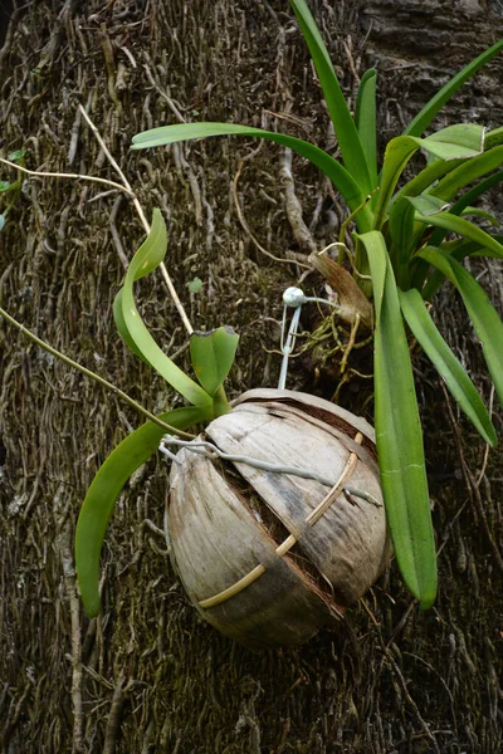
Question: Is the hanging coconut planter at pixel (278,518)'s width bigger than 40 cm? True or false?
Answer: false

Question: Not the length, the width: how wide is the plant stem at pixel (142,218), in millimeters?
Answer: 4 mm

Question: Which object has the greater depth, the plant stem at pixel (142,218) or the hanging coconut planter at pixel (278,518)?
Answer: the plant stem

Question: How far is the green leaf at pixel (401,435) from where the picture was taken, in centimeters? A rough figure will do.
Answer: 91 cm

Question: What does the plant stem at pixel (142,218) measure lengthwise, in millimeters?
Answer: 222 mm

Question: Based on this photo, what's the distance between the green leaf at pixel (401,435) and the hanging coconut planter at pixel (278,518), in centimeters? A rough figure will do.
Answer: 11 cm

